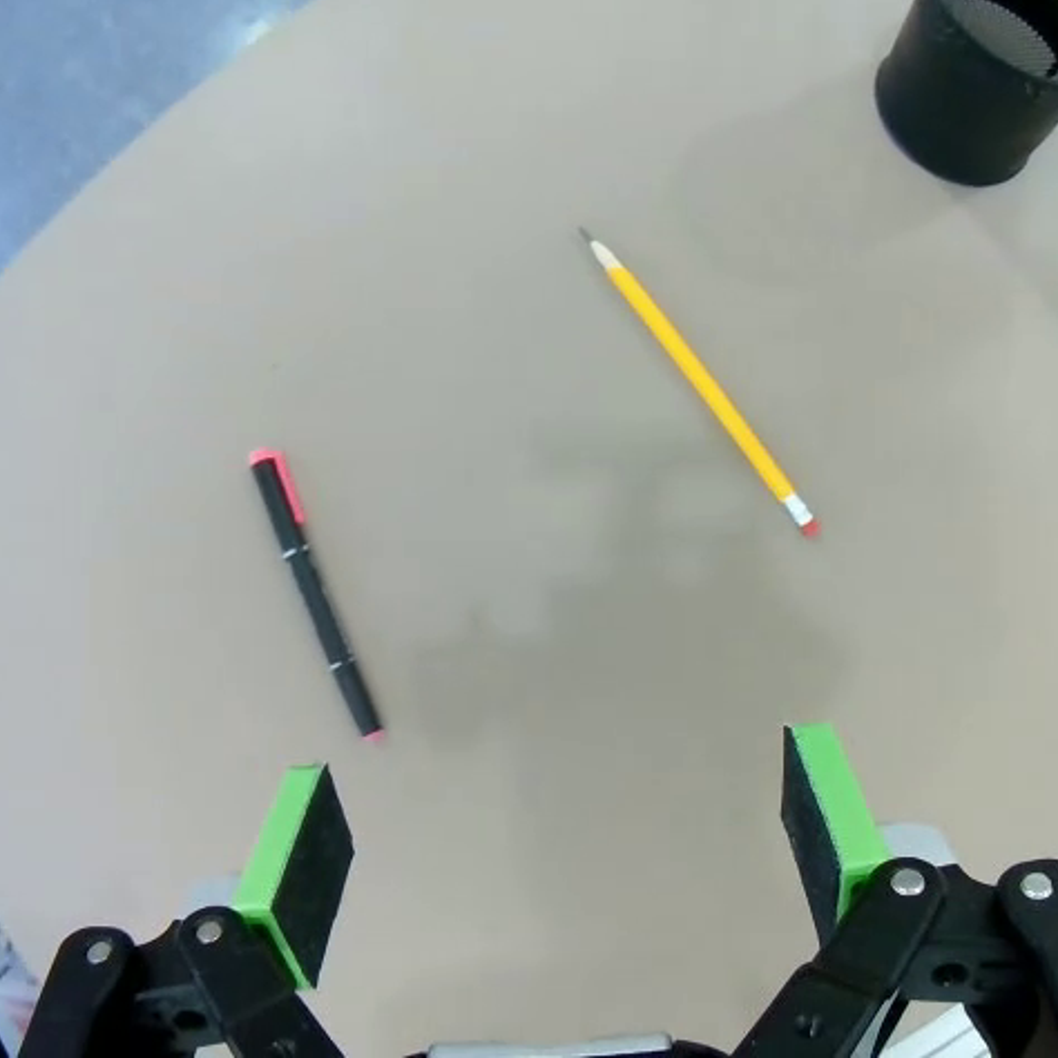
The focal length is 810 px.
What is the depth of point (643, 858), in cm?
33.0
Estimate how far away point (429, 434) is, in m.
0.341
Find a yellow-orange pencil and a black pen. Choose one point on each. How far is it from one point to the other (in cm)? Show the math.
Yellow-orange pencil: at (695, 382), depth ≈ 32.3 cm
Black pen: at (318, 592), depth ≈ 33.8 cm
Gap in the image plane ≈ 18.1 cm
Depth gap = 33.8 − 32.3 = 1.5 cm
Distance = √(gap in the image plane² + depth gap²) = √(18.1² + 1.5²) = 18.2 cm
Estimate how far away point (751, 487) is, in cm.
32.5
